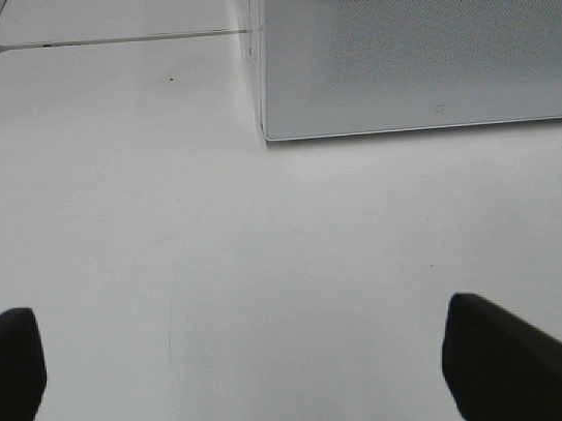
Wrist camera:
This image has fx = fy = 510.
- the microwave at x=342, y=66 offset from gripper (L/R): 9 cm to the right
- fingertip advance needed to reach the microwave: 38 cm
- the microwave above/below tool axis (wrist cam): 4 cm up
